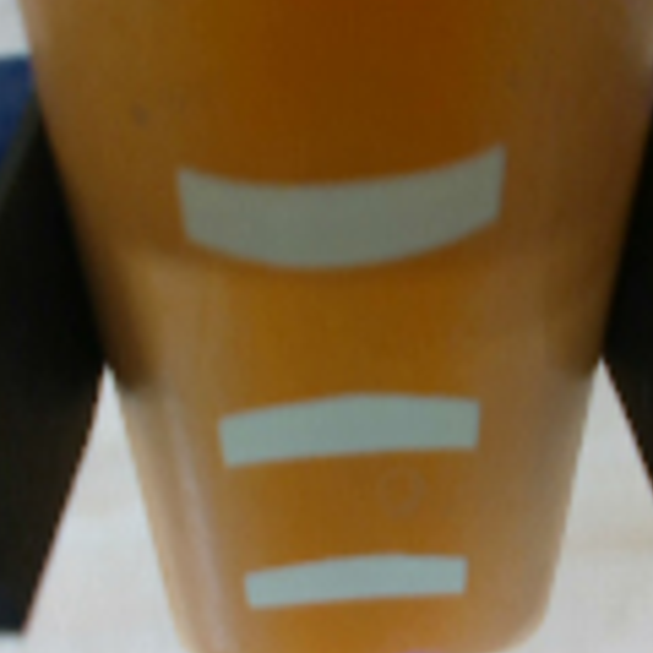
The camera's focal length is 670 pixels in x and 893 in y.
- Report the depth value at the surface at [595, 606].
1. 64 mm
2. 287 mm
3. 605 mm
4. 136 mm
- 4
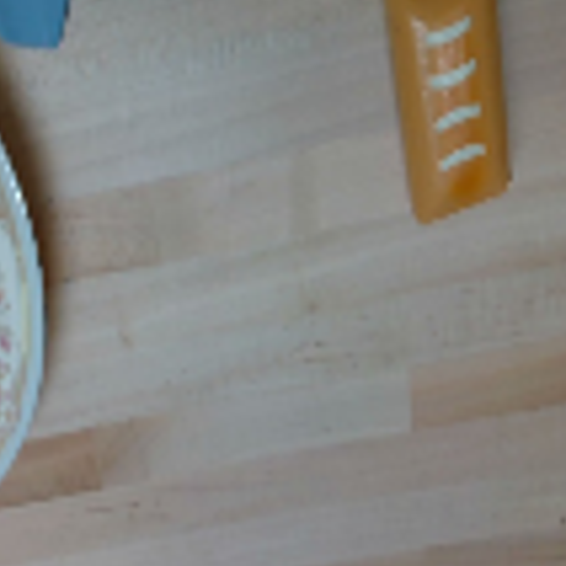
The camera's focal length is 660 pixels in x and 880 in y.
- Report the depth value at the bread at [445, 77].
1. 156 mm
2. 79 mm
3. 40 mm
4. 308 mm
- 4
